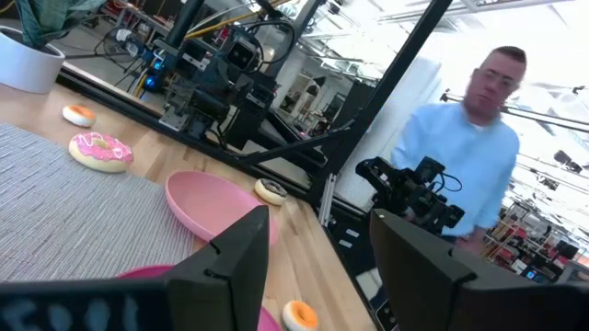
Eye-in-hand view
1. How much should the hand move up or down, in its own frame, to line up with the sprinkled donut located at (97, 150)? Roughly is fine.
You'd move 6 cm down.
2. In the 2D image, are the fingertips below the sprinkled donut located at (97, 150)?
Yes.
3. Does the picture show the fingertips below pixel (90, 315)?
No.
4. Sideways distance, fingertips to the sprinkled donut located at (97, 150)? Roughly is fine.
It's 29 cm left.
